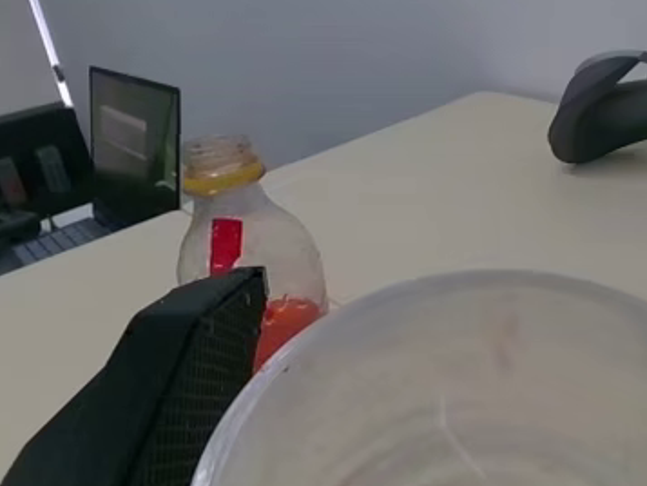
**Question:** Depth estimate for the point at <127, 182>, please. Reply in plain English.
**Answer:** From where the picture was taken, the point at <127, 182> is about 93.6 centimetres away.

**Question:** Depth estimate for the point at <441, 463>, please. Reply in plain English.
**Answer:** From where the picture was taken, the point at <441, 463> is about 9.4 centimetres away.

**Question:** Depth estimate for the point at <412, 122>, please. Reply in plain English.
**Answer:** From where the picture was taken, the point at <412, 122> is about 76.4 centimetres away.

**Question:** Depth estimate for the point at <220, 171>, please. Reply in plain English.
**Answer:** From where the picture was taken, the point at <220, 171> is about 26.8 centimetres away.

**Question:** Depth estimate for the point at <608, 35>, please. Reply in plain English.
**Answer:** From where the picture was taken, the point at <608, 35> is about 65.5 centimetres away.

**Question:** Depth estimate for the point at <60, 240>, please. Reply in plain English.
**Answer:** From where the picture was taken, the point at <60, 240> is about 101.0 centimetres away.

